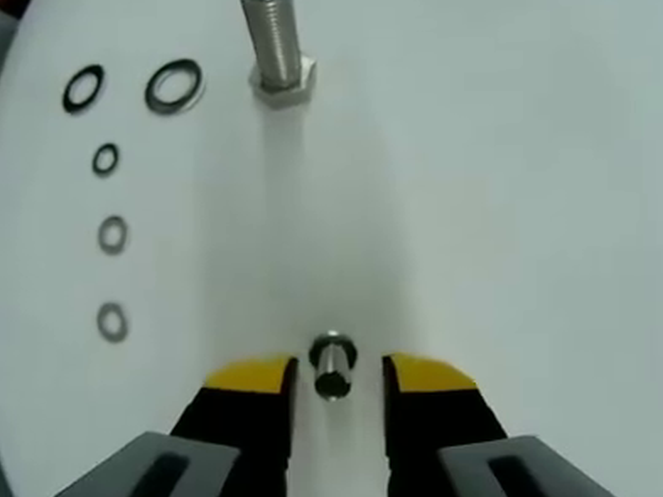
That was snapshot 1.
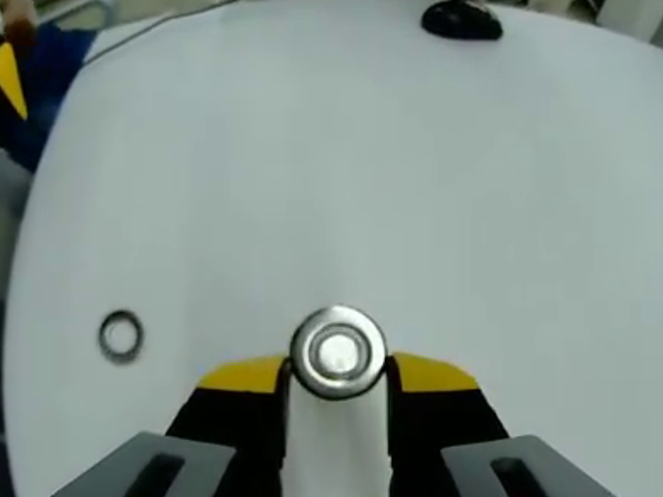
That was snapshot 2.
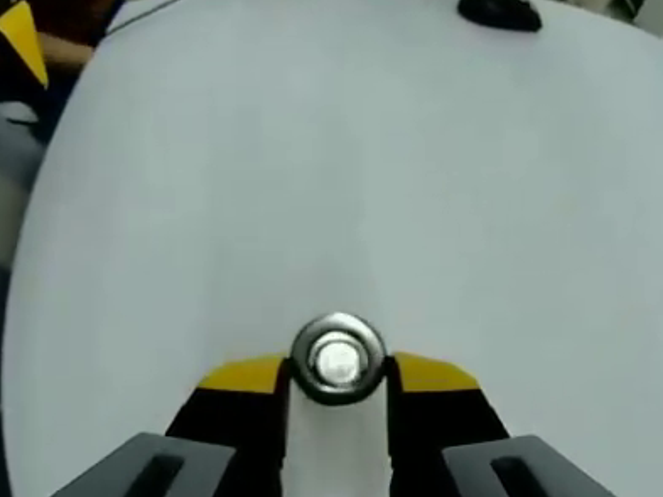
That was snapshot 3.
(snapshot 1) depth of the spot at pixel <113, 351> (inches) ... 6
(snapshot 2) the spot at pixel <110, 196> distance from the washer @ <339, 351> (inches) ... 8
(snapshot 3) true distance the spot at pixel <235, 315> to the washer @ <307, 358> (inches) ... 3
